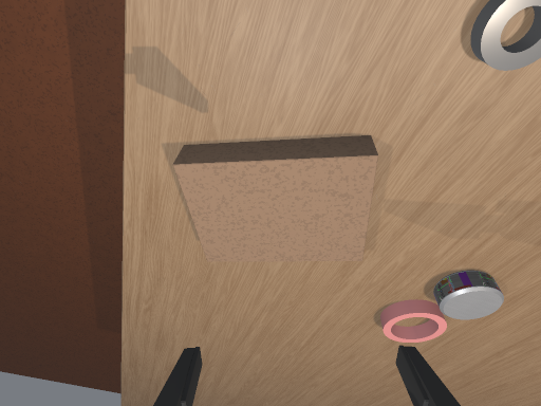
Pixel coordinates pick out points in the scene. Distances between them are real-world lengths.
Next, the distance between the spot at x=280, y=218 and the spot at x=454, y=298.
11.5 inches

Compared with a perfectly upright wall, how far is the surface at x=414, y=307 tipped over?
1°

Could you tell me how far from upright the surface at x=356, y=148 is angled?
0°

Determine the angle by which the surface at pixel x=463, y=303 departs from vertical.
90°

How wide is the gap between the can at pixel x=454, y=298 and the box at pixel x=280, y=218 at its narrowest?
6.2 inches

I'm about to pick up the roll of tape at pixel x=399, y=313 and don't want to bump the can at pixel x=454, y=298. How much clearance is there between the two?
0.6 inches

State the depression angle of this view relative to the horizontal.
49°

